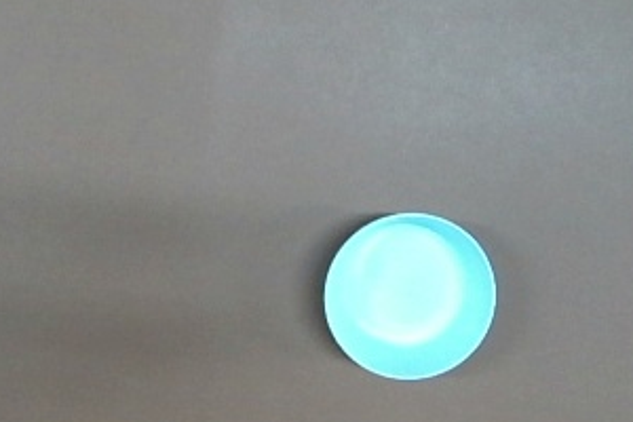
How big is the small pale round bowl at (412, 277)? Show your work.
True size: about 12.0 cm
Edges: (325, 296), (494, 296)
Size in the image = 494 - 325 = 169 px
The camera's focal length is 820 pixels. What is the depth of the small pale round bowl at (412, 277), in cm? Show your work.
Depth = focal length * true size / size in the image = 820 * 12.0 / 169 = 58.2 cm
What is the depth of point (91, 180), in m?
0.612
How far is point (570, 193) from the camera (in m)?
0.595
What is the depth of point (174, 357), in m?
0.630
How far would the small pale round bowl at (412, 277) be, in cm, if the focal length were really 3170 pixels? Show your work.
Depth = focal length * true size / size in the image = 3170 * 12.0 / 169 = 225.1 cm
